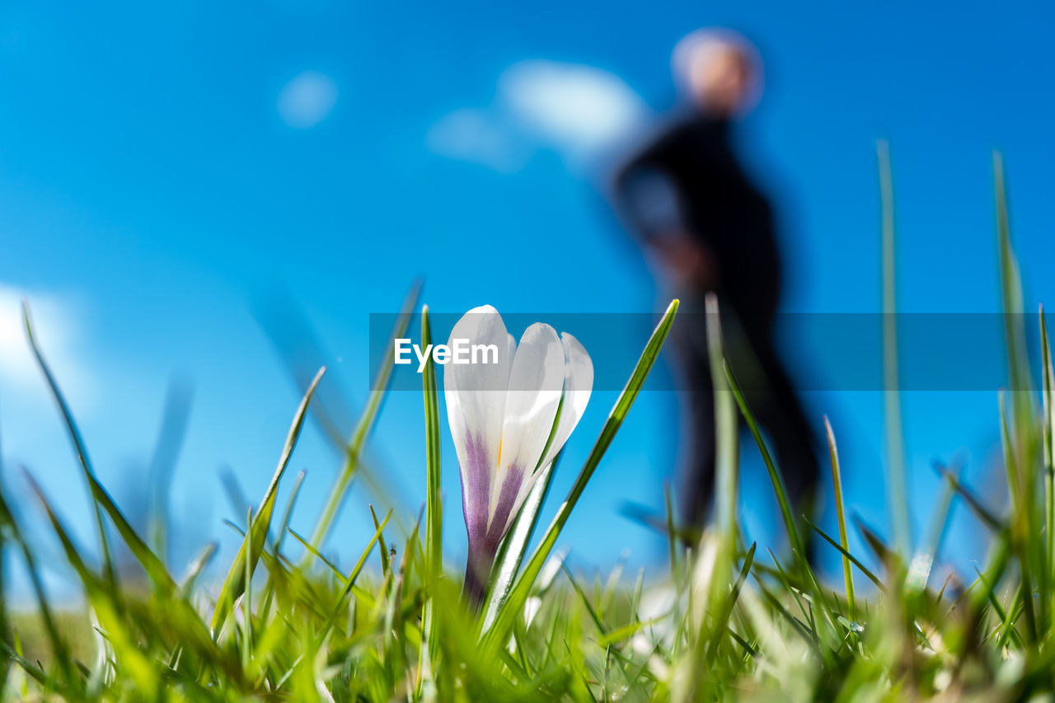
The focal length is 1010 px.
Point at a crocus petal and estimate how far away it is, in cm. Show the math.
Location: (477, 410)
Edges: (473, 537), (481, 307)
Apparent size = sqrt((481 - 473)^2 + (537 - 307)^2) = 230 px
Real size ≈ 3.7 cm
Depth = focal length * real size / apparent size = 1010 * 3.7 / 230 = 16.2 cm
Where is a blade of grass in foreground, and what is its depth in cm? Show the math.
Location: (892, 367)
Edges: (882, 139), (904, 555)
Apparent size = sqrt((904 - 882)^2 + (555 - 139)^2) = 417 px
Real size ≈ 6.8 cm
Depth = focal length * real size / apparent size = 1010 * 6.8 / 417 = 16.5 cm
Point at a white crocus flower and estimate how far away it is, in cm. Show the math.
Location: (508, 424)
Edges: (471, 601), (530, 326)
Apparent size = sqrt((530 - 471)^2 + (601 - 326)^2) = 281 px
Real size ≈ 4.6 cm
Depth = focal length * real size / apparent size = 1010 * 4.6 / 281 = 16.5 cm
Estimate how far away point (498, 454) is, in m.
0.166
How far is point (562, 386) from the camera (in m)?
0.163
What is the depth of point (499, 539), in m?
0.166
